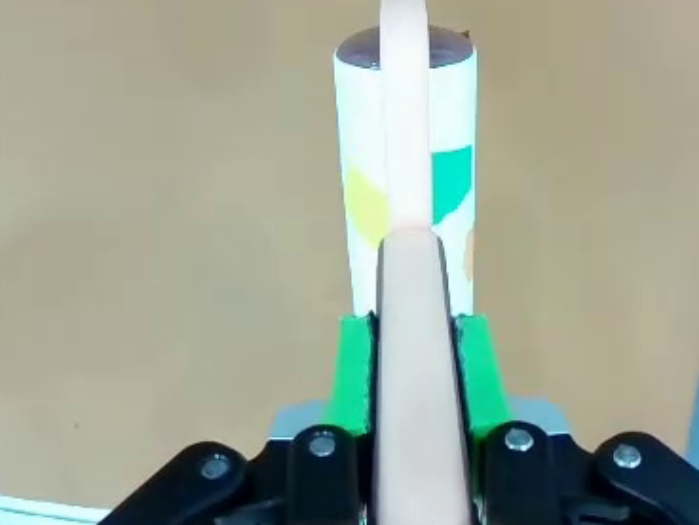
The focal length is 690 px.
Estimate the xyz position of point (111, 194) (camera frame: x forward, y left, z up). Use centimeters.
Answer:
(42.1, 15.2, 4.0)

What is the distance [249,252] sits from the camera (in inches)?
16.74

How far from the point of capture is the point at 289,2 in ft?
1.199

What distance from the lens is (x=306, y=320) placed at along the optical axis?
1.442 ft

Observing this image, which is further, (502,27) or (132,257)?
(132,257)

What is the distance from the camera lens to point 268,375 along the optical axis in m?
0.458

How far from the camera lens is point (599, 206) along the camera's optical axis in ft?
1.289

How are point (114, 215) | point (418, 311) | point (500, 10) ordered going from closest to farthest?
1. point (418, 311)
2. point (500, 10)
3. point (114, 215)

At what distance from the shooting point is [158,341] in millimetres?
457

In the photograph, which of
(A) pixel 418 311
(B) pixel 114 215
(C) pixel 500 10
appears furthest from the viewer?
(B) pixel 114 215

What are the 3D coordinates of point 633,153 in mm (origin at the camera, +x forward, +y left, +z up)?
(379, -167, 63)

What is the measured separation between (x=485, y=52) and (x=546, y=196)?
0.093 metres

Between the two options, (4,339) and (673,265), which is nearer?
(673,265)

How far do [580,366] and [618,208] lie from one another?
0.364 ft

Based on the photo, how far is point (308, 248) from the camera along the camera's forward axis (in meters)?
0.421

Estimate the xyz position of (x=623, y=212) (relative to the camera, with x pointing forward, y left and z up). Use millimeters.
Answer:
(393, -165, 29)

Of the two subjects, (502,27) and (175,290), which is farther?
(175,290)

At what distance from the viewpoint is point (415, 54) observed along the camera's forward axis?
0.152 meters

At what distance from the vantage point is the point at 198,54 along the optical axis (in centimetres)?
38.2

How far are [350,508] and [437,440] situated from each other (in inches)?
0.99

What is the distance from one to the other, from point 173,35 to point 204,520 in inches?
13.02

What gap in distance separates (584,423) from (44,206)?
1.284ft

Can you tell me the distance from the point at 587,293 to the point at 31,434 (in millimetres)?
432
